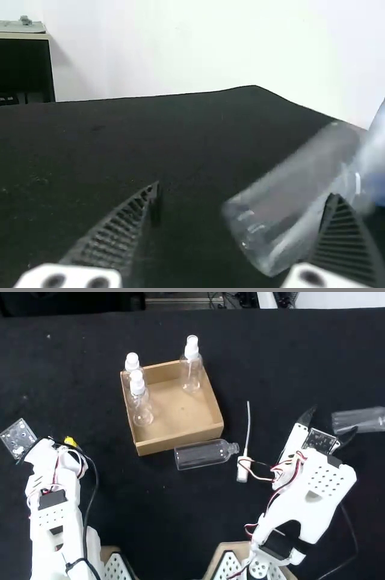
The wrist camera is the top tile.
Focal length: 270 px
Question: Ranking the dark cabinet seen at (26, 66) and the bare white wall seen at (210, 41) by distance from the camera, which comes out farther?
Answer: the dark cabinet

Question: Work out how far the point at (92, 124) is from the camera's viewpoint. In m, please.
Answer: approx. 0.288 meters

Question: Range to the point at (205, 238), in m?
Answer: approx. 0.164 meters

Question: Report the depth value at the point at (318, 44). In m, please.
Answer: approx. 0.405 meters

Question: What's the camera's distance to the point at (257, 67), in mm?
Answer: approx. 507 millimeters

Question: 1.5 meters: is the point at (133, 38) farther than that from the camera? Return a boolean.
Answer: false

